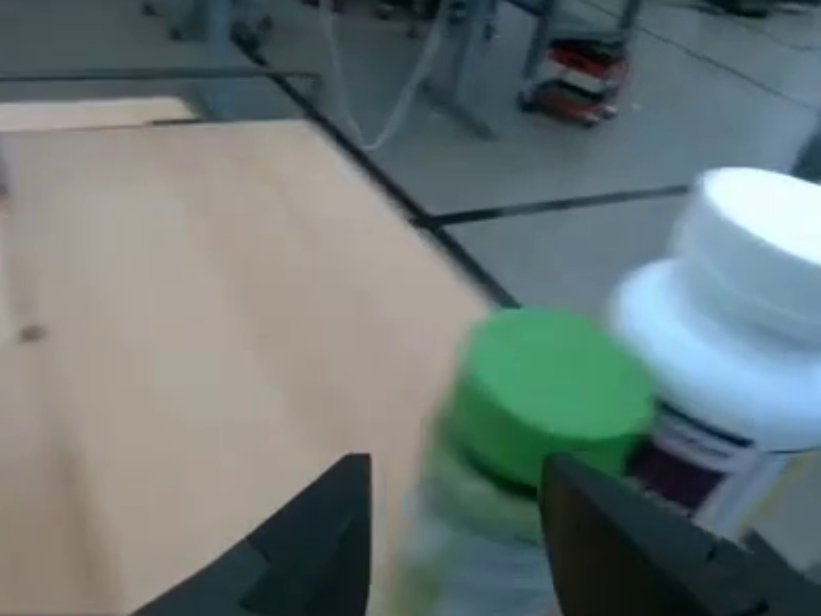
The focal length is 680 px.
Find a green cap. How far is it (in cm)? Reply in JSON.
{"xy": [550, 397], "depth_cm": 14.7}
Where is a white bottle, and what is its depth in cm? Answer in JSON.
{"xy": [792, 276], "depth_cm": 13.5}
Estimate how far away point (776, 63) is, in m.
4.82
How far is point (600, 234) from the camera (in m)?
2.53
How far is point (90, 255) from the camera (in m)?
0.31
